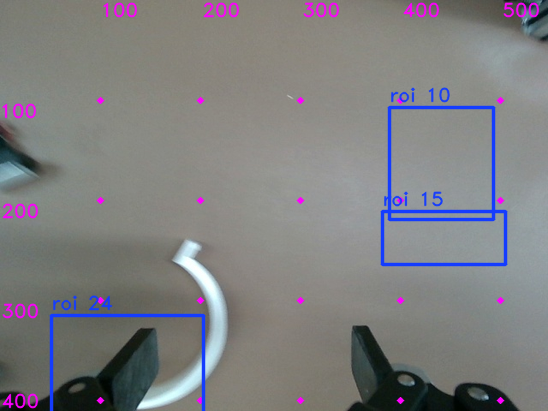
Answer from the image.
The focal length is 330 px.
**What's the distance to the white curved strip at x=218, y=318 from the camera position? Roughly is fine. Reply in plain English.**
Relative to the camera, the white curved strip at x=218, y=318 sits at a depth of 14 in.

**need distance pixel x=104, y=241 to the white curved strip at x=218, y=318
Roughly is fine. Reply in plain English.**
The actual distance between pixel x=104, y=241 and the white curved strip at x=218, y=318 is close to 6 in.

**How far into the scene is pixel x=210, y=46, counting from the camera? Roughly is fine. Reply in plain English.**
In camera coordinates, pixel x=210, y=46 has a depth of 14 in.

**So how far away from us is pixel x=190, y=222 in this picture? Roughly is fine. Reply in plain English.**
Along the camera's viewing axis, pixel x=190, y=222 is 14 in out.

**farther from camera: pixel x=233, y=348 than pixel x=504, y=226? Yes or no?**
No.

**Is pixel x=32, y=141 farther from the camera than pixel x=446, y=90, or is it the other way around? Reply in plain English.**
Seen from the camera, of pixel x=32, y=141 and pixel x=446, y=90 the further one is pixel x=446, y=90.

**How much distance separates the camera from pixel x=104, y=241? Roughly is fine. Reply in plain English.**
The camera is separated from pixel x=104, y=241 by 13 in.

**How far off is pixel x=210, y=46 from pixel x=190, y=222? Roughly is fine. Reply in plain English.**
From pixel x=190, y=222 to pixel x=210, y=46 it is 8 in.

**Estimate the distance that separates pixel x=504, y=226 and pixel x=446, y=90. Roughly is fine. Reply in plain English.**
The estimated distance from pixel x=446, y=90 to pixel x=504, y=226 is 8 in.

